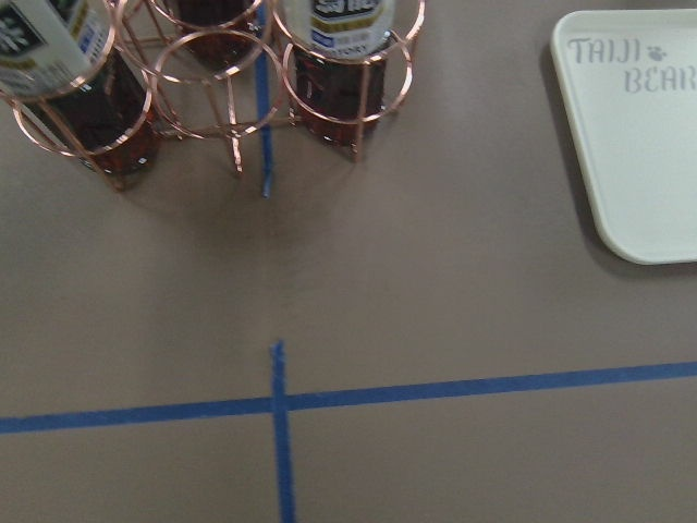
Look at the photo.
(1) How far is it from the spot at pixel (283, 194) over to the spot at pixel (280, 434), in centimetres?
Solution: Best guess: 16.8 centimetres.
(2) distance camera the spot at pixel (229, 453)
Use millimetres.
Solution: Approximately 320 millimetres.
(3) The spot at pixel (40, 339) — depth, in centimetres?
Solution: Estimated at 33.7 centimetres.
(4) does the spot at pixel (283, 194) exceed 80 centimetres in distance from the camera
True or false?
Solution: False
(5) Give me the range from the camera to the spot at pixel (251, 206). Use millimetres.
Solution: Approximately 371 millimetres.
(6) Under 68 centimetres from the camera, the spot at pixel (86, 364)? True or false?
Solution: True
